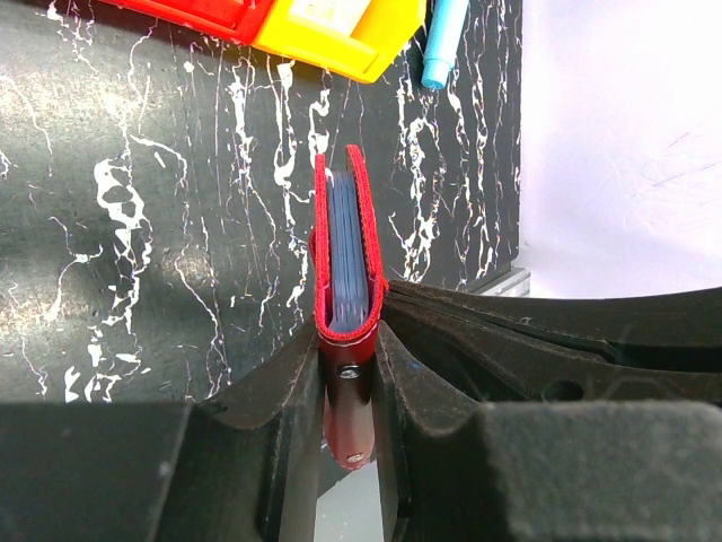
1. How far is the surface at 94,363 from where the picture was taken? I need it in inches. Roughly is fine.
approximately 11 in
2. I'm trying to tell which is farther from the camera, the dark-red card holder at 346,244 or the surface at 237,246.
the surface at 237,246
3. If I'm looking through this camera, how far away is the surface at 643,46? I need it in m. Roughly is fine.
approximately 0.54 m
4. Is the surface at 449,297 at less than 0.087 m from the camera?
nope
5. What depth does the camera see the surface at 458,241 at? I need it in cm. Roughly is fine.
approximately 57 cm
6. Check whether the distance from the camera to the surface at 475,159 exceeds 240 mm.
yep
